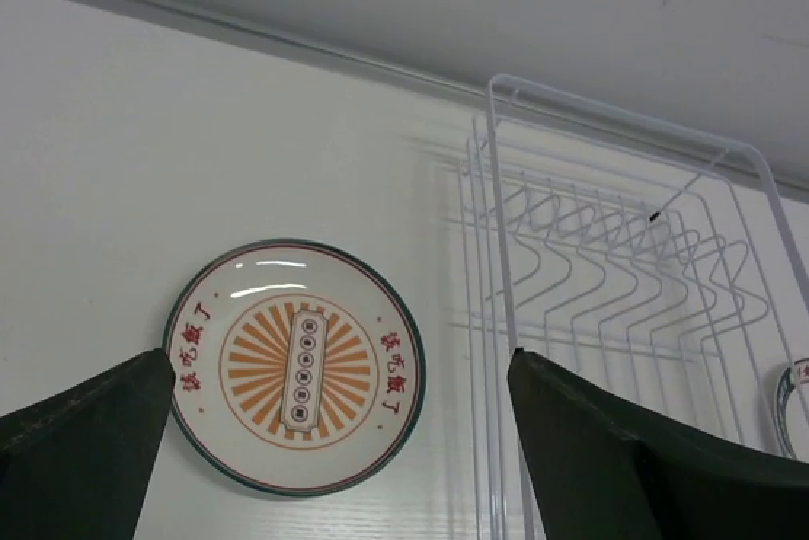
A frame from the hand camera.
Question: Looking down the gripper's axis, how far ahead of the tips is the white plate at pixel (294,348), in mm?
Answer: 170

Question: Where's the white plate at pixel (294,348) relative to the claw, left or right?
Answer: left

